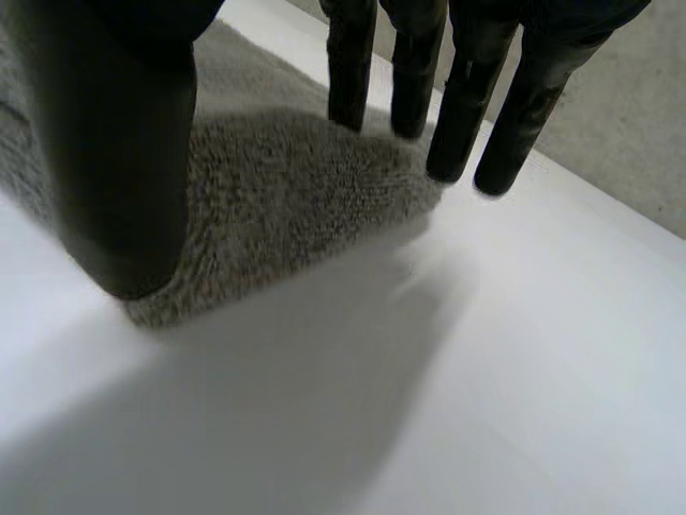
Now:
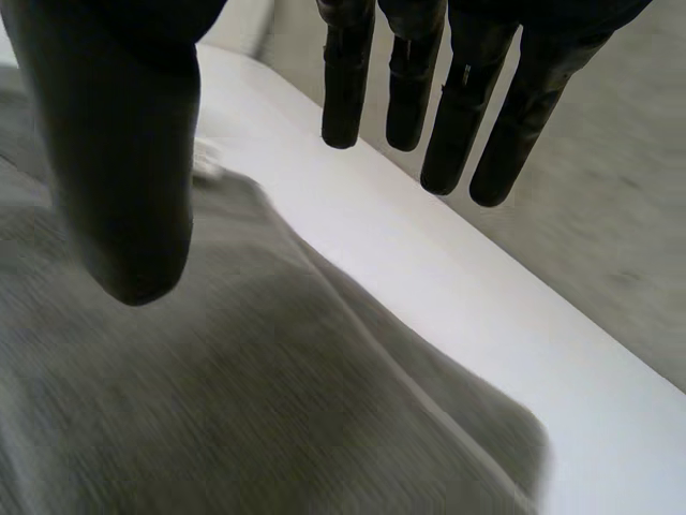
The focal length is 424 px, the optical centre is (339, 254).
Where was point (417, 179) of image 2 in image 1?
hidden
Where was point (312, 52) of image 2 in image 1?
out of view
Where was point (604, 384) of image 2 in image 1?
[539, 184]
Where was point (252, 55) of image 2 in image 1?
out of view
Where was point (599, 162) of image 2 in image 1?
out of view
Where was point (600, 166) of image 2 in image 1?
out of view
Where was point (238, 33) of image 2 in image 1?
out of view
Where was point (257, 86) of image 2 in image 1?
out of view
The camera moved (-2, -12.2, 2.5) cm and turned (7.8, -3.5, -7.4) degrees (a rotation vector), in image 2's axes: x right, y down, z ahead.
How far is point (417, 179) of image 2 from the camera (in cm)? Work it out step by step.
Match in image 1: hidden, so can't triangulate
Estimated depth ≈ 69.7 cm
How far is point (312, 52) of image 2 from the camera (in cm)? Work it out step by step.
Match in image 1: out of view, so can't triangulate
Estimated depth ≈ 79.6 cm
